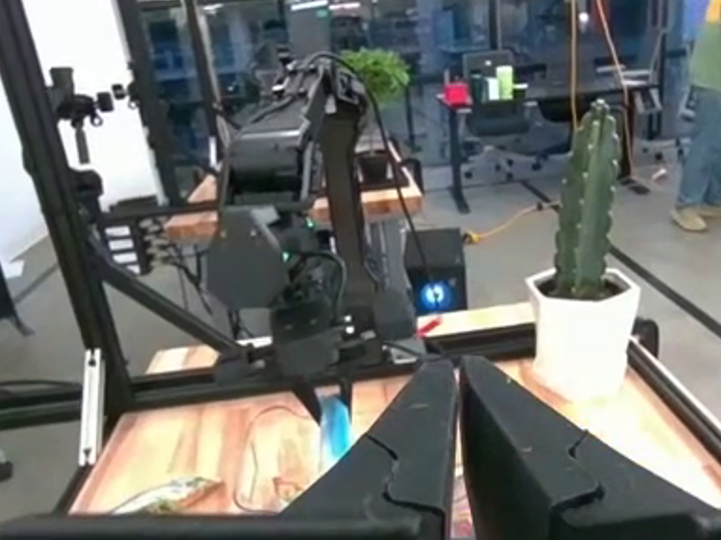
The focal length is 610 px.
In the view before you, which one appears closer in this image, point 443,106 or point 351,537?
point 351,537

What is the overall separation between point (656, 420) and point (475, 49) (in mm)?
4570

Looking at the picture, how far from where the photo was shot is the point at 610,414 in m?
0.741

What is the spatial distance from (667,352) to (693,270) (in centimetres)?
93.1

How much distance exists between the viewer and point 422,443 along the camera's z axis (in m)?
0.071

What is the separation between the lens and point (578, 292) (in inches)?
29.85

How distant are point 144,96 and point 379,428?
246.1 centimetres

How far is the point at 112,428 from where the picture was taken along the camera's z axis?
0.865 m

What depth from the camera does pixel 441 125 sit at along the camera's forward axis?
16.427ft

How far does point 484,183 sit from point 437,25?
4.355 feet

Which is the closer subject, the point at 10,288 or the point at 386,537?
the point at 386,537

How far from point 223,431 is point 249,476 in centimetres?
11.2

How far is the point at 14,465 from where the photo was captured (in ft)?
7.363

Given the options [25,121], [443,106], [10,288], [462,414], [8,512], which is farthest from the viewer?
[443,106]

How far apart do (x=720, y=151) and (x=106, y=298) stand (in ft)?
12.183

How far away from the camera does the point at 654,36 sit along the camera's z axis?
4.731 m

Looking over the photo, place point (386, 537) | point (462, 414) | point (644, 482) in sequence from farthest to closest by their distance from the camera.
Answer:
1. point (462, 414)
2. point (644, 482)
3. point (386, 537)

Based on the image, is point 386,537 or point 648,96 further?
point 648,96

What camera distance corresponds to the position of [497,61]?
4.366 meters

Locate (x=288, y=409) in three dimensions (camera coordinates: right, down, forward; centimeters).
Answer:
(-9.6, 19.1, 84.9)

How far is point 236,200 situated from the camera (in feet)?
1.742

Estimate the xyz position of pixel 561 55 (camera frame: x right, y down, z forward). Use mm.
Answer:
(1613, -1715, 4809)

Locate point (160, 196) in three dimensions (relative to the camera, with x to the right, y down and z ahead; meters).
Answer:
(-0.685, -0.254, 2.190)
